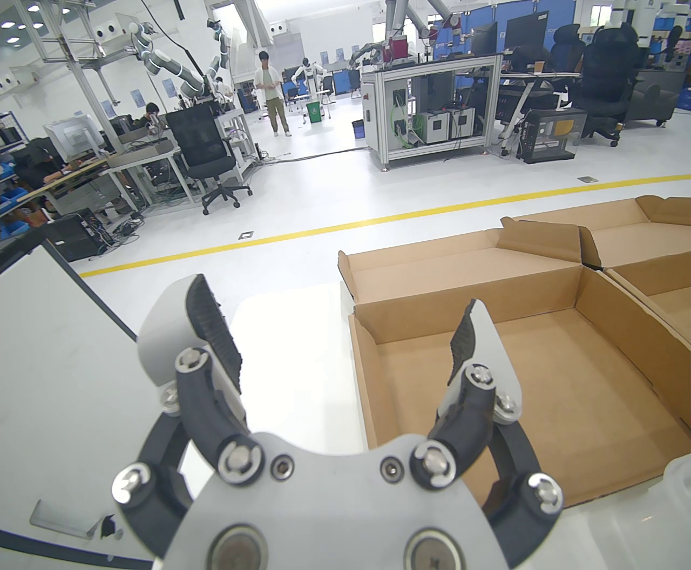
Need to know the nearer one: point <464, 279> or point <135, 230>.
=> point <464, 279>
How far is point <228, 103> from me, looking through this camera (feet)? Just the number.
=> 11.2
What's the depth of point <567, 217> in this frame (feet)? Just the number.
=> 1.7
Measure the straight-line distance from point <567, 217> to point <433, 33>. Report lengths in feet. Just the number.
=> 11.4
